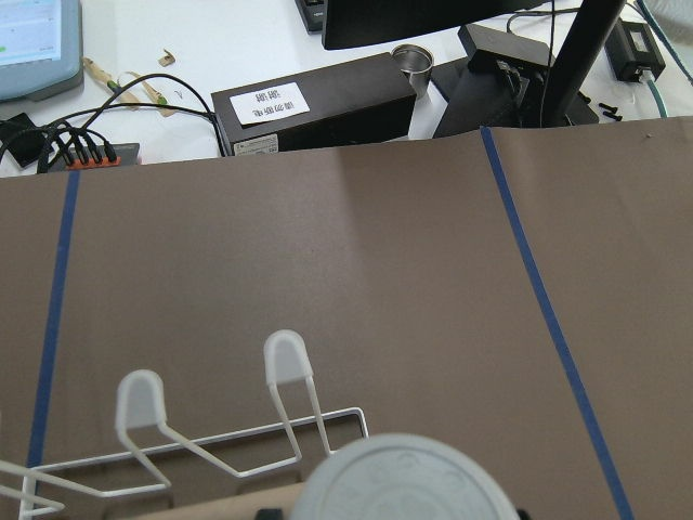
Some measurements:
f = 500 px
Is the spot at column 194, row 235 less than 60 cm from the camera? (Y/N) Y.
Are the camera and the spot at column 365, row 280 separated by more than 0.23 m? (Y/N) Y.
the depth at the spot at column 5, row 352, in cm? Approximately 37.9 cm.
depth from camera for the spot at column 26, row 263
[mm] Approximately 417 mm.
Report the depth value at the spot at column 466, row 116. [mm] Approximately 617 mm.
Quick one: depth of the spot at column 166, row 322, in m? Approximately 0.398 m.
